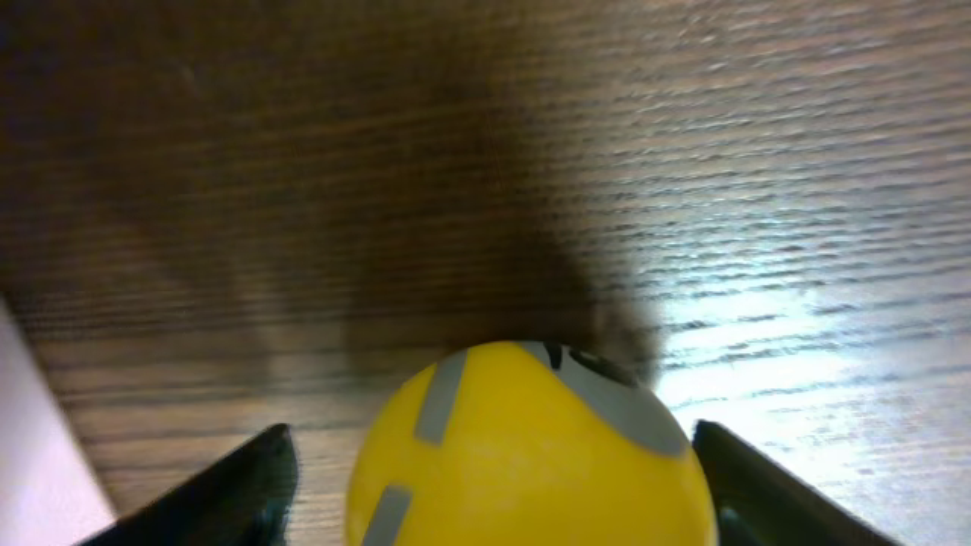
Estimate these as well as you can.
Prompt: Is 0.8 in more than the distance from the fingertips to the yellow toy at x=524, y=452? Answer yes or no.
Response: No

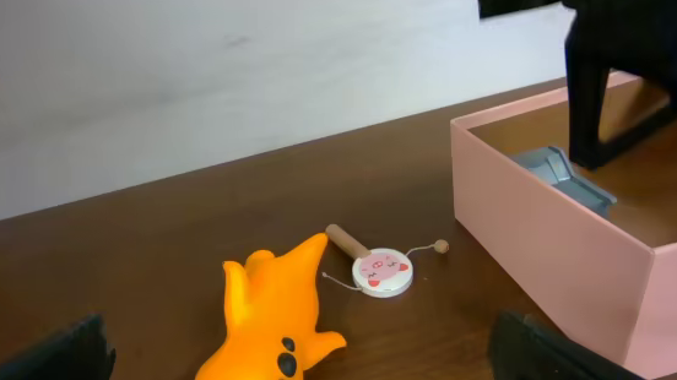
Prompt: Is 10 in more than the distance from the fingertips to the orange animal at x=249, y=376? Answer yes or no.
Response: Yes

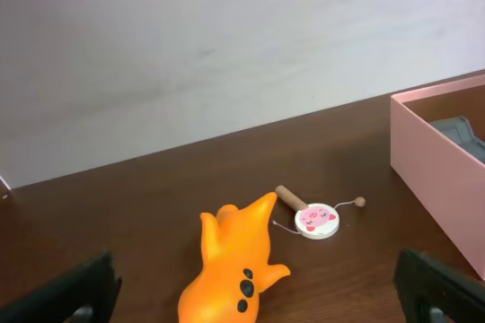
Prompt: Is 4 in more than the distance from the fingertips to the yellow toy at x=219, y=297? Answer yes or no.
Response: No

